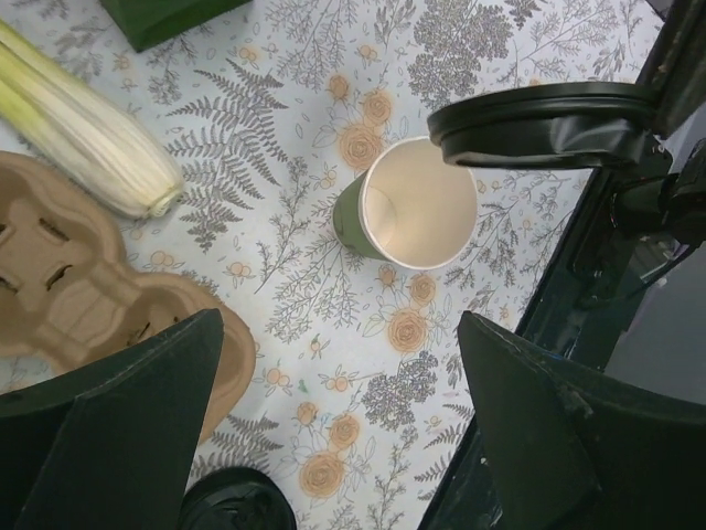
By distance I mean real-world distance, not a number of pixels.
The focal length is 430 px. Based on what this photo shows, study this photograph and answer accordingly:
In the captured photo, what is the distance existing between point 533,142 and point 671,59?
0.05 m

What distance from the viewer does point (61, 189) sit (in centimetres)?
25.0

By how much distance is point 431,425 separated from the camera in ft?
1.35

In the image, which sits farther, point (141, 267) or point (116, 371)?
point (141, 267)

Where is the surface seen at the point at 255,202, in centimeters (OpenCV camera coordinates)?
(-7.4, -5.5, 35.8)

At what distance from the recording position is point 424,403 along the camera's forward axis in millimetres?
408

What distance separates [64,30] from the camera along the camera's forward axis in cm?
31.3

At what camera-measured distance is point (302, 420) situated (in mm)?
370

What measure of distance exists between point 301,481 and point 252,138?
0.962 ft

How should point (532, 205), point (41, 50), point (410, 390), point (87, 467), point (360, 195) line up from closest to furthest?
point (87, 467) → point (360, 195) → point (41, 50) → point (410, 390) → point (532, 205)

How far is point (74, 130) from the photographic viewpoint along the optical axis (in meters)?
0.28

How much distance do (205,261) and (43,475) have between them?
0.29 m

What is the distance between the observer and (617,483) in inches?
2.53

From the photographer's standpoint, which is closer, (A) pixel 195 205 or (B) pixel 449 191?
(B) pixel 449 191

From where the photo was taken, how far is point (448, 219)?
1.045ft

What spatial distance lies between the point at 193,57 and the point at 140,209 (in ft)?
0.45

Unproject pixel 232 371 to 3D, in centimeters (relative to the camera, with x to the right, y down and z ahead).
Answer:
(-7.6, 6.9, 29.2)

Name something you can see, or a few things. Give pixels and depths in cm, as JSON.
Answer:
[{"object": "round black lid", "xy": [546, 124], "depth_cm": 15.0}, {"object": "brown cup carrier", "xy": [65, 276], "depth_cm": 28.3}]
